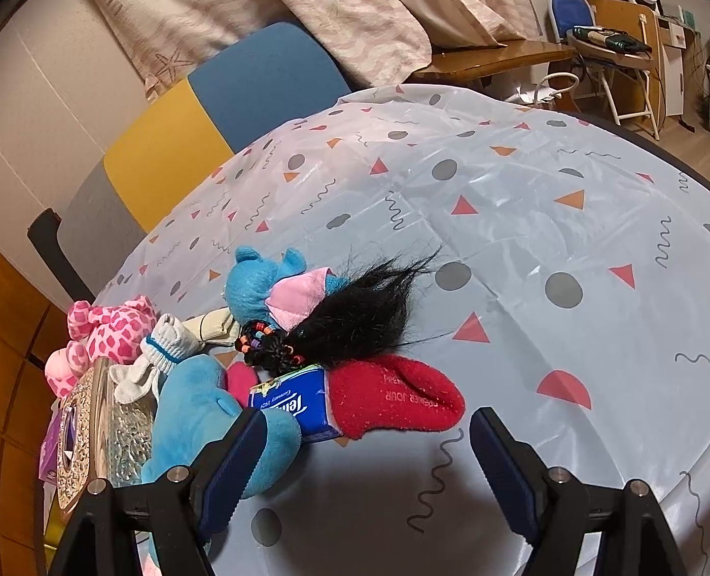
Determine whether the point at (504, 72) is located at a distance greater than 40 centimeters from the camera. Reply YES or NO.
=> YES
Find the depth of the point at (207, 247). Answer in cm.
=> 51.2
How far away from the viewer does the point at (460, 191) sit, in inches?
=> 11.9
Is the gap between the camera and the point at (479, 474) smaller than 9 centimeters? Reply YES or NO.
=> NO
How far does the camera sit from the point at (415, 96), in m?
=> 0.558
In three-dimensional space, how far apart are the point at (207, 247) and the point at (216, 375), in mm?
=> 335
